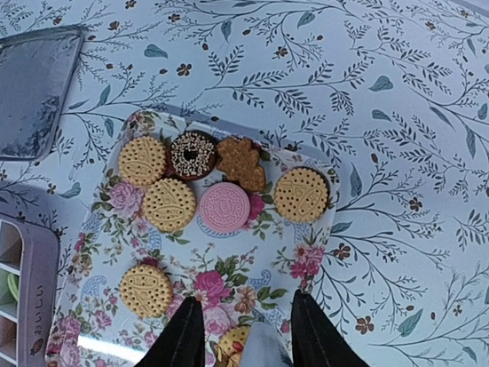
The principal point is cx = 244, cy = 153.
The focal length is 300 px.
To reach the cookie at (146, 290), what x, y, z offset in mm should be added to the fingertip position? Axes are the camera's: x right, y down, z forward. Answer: (-84, 65, 139)
